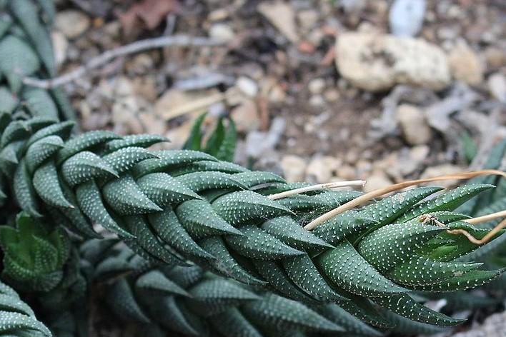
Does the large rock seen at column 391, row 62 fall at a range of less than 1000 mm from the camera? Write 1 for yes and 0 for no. 1
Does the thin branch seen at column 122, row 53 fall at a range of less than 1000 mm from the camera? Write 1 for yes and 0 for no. 1
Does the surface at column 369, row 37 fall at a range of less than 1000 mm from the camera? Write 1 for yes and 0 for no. 1
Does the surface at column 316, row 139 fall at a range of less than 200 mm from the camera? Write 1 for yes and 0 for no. 0
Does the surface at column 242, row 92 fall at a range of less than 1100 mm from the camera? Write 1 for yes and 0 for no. 1
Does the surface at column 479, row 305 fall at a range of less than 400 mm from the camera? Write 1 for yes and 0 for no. 0
